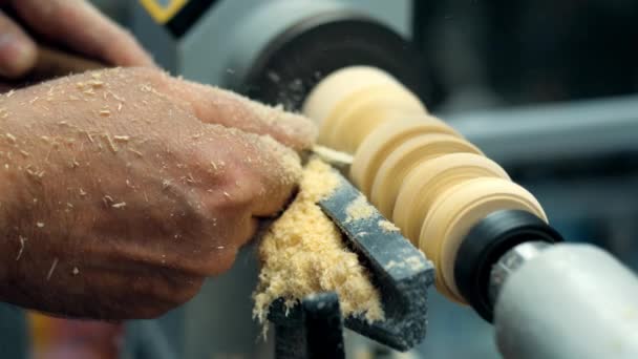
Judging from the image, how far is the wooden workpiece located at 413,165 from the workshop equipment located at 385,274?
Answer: ~8.5 centimeters.
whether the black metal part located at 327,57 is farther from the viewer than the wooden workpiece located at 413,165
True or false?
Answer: True.
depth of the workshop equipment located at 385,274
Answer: ~53.0 centimeters.
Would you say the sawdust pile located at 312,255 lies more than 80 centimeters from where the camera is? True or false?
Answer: False.
